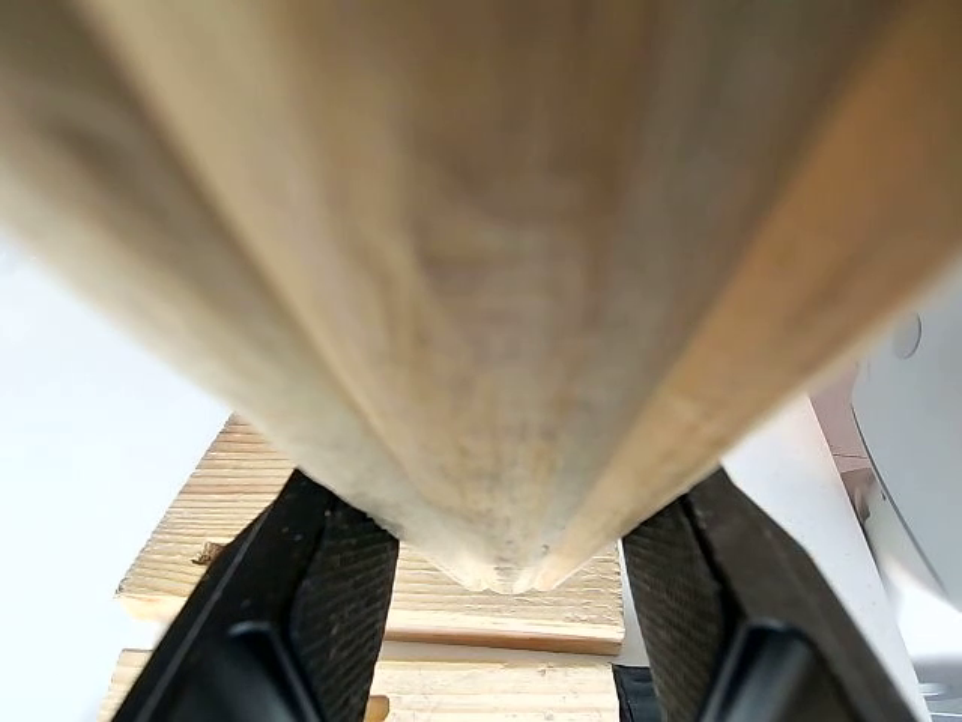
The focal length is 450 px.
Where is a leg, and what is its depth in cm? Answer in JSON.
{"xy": [496, 254], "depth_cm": 3.8}
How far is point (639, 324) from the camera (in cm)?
4.2
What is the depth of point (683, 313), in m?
0.041
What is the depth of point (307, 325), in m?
0.044
